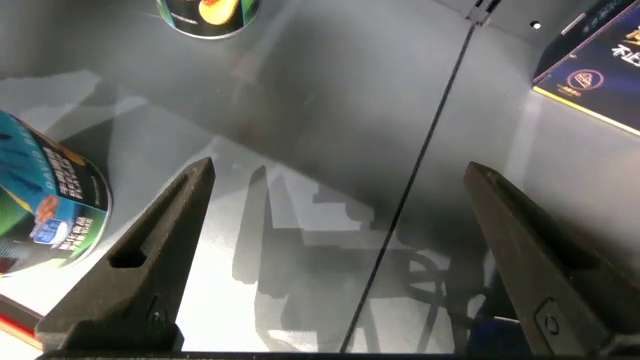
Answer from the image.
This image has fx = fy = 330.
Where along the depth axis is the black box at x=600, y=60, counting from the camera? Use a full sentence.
In camera coordinates, the black box at x=600, y=60 has a depth of 18.1 centimetres.
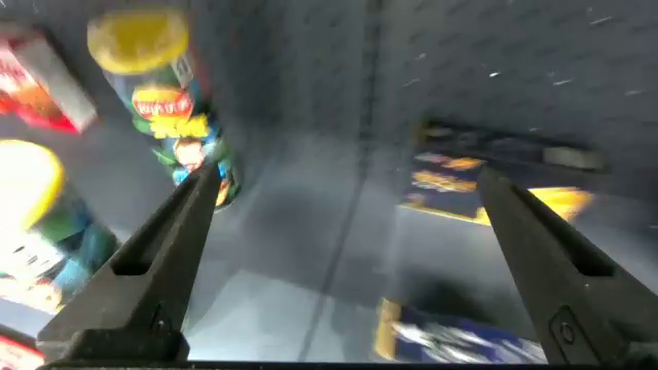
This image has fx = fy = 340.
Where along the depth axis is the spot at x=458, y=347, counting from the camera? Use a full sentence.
In camera coordinates, the spot at x=458, y=347 has a depth of 21.0 centimetres.
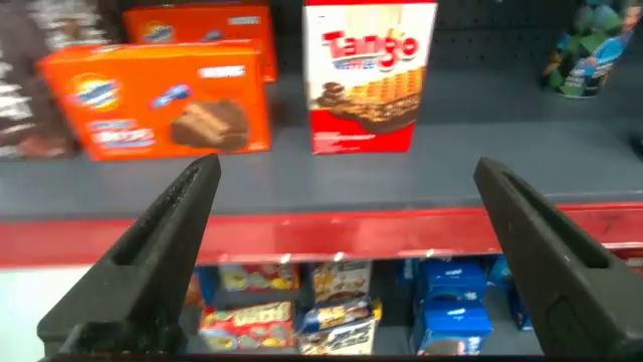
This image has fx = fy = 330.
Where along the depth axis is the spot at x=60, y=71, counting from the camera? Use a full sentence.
In camera coordinates, the spot at x=60, y=71 has a depth of 27.4 centimetres.
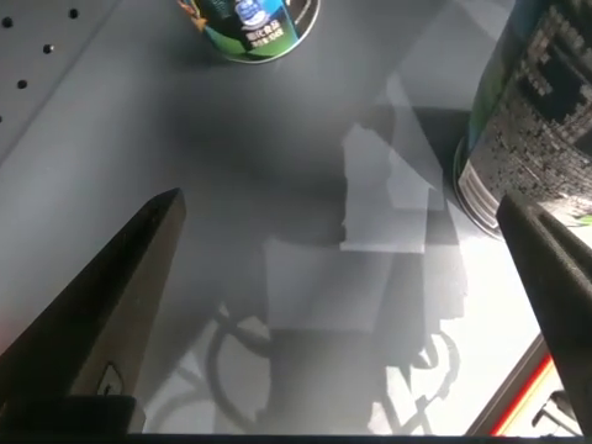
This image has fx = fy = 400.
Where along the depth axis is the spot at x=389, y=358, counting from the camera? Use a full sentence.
In camera coordinates, the spot at x=389, y=358 has a depth of 17.2 centimetres.
